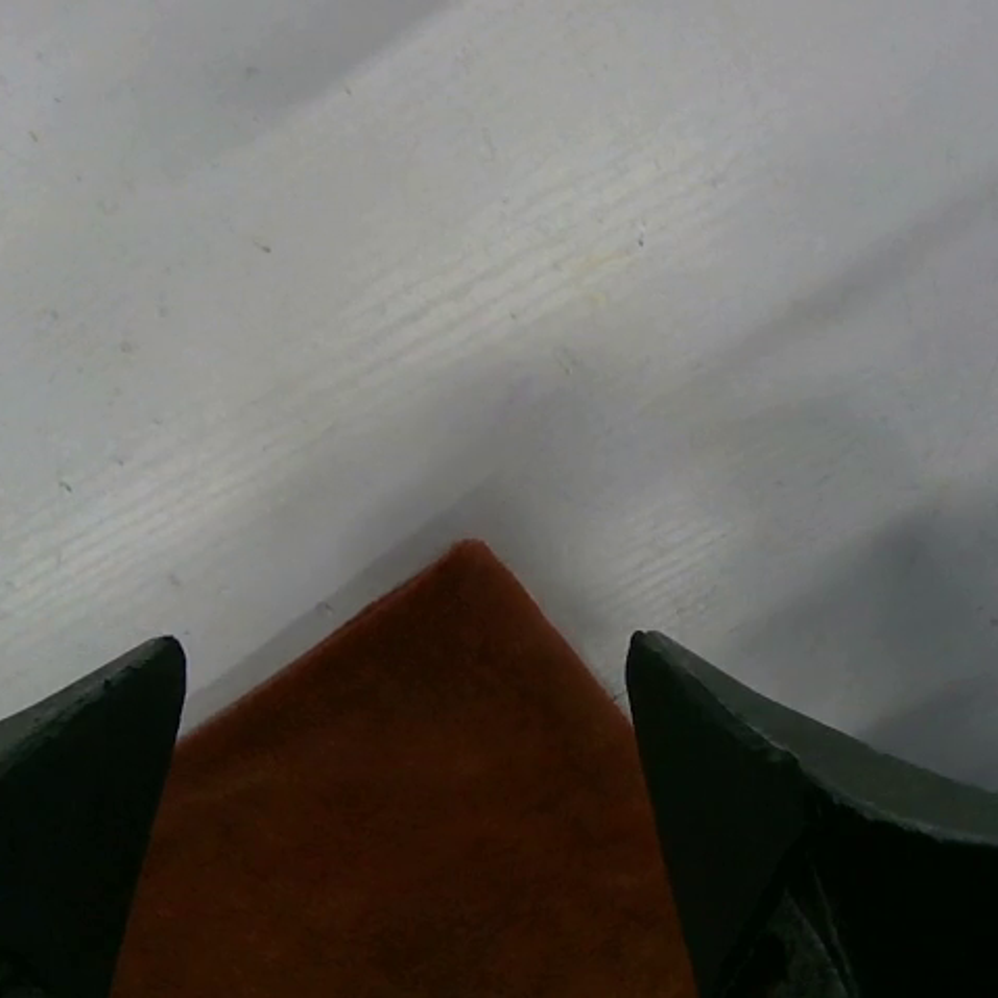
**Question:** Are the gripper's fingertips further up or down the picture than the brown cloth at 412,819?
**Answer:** up

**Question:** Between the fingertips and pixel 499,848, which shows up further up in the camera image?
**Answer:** the fingertips

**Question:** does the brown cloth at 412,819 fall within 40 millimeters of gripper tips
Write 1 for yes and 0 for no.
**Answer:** 0

